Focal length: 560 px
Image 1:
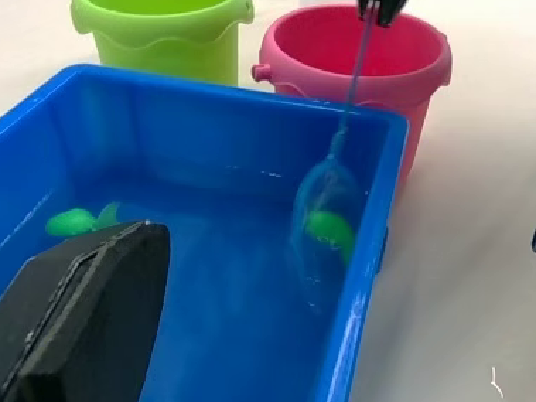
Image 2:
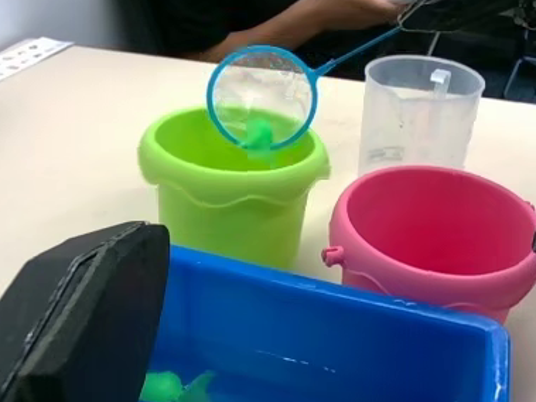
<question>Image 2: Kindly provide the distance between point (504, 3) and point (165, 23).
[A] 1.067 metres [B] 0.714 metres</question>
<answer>B</answer>
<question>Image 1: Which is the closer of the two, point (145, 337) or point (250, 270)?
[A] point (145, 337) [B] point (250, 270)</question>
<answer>A</answer>
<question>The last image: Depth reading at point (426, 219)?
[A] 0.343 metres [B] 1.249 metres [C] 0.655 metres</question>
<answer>A</answer>
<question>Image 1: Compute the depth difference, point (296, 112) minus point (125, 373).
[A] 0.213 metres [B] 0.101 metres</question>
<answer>A</answer>
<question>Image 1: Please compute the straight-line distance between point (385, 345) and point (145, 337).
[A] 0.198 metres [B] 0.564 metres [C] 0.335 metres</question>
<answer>A</answer>
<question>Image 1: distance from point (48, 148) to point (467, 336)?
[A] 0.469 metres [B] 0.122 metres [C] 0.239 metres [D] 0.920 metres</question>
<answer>C</answer>
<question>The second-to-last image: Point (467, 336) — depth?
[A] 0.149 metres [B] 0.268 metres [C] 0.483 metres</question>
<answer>B</answer>
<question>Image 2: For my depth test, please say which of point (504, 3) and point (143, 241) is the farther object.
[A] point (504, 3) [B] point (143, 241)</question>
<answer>A</answer>
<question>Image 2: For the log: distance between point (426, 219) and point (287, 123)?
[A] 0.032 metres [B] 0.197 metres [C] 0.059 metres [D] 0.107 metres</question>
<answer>D</answer>
